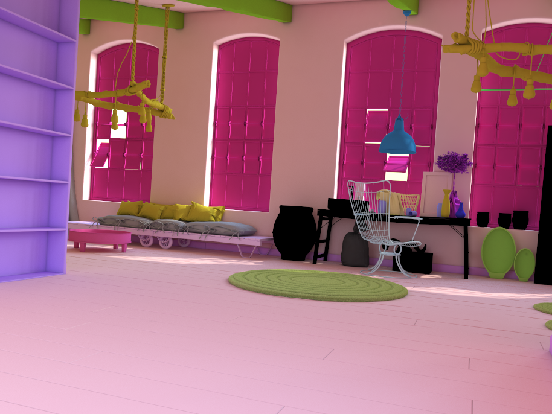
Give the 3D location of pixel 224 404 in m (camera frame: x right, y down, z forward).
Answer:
(-0.21, 0.81, 2.18)

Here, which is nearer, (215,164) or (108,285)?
(108,285)

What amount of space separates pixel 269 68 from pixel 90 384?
7.60 meters

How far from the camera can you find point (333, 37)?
339 inches

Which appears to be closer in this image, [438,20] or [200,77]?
[438,20]

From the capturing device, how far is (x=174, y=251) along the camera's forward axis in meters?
8.41

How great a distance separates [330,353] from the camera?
10.1 feet

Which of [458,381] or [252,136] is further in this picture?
[252,136]

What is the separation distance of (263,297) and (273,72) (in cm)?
538

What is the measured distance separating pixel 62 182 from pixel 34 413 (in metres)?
3.69

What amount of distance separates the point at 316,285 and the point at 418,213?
352cm

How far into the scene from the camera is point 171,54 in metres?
9.64

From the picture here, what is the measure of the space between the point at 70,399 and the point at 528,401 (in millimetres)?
2012

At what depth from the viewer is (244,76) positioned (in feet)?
30.8

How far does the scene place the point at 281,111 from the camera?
8.88 meters

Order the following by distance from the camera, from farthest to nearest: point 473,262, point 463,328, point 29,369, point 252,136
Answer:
point 252,136, point 473,262, point 463,328, point 29,369

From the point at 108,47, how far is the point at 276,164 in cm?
422

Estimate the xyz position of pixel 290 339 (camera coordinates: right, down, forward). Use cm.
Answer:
(9, 83, 333)

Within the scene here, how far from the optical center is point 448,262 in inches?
312

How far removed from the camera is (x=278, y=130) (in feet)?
29.2

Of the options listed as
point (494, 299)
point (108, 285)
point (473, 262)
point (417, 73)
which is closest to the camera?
point (108, 285)

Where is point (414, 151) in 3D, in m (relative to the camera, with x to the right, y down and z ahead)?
(1.91, -0.76, 7.41)

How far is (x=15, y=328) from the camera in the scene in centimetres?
320
